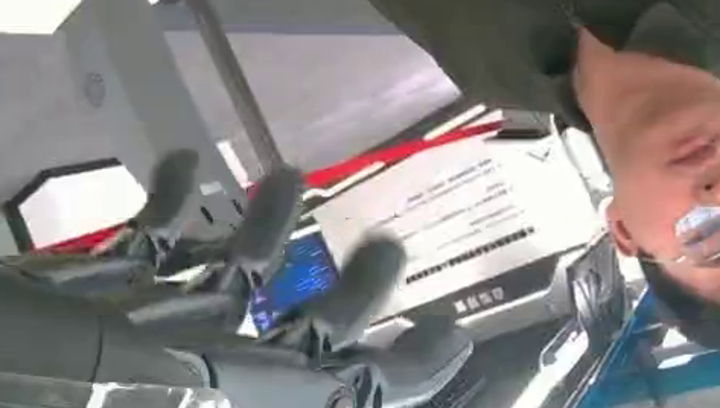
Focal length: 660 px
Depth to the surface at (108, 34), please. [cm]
About 154.9 centimetres.
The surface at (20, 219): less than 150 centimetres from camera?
No.
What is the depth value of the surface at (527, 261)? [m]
About 7.492 metres.
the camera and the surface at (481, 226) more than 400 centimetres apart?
Yes.
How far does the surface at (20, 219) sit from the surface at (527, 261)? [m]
About 5.411 metres.
